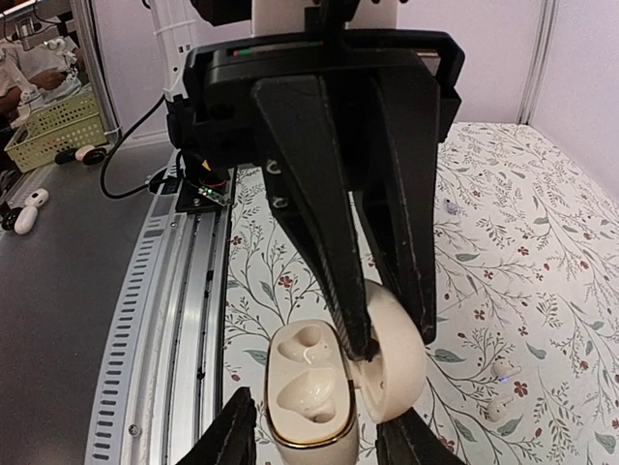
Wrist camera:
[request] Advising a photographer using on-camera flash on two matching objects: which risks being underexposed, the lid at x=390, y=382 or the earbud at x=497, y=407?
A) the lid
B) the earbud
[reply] B) the earbud
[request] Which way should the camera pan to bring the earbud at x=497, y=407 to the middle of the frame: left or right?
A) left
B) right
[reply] B) right
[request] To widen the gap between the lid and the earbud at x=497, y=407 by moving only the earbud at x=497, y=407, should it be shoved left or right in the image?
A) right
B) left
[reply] A) right
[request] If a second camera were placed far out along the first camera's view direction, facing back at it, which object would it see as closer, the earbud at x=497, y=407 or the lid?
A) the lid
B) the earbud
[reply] B) the earbud
